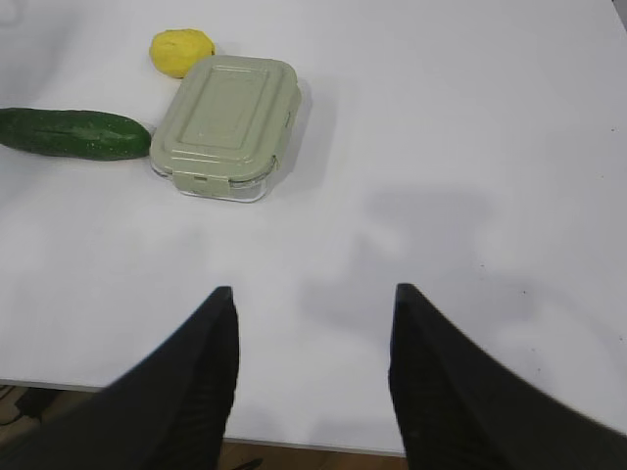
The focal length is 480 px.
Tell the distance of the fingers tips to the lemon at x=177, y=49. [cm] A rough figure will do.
45 centimetres from the fingertips.
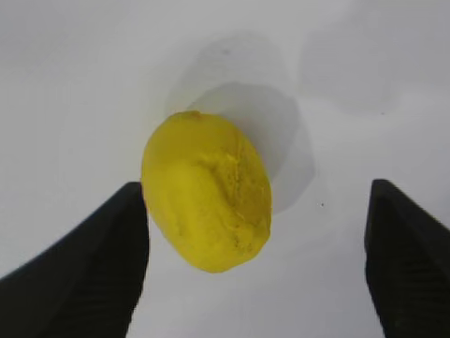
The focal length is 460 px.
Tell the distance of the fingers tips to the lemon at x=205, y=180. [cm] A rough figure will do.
6 centimetres from the fingertips.
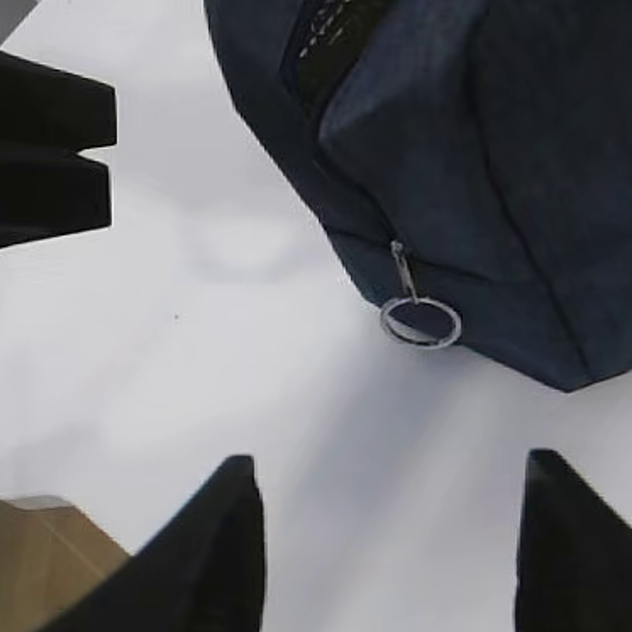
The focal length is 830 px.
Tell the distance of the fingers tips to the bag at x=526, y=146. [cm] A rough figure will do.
12 centimetres from the fingertips.
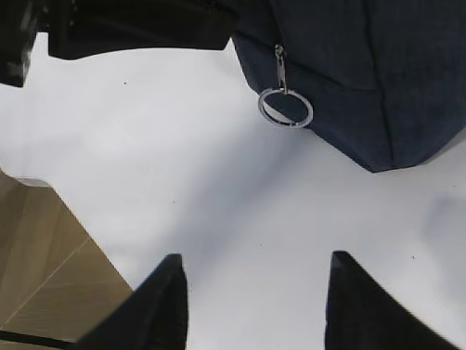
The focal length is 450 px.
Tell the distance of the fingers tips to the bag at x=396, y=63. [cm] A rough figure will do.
11 centimetres from the fingertips.
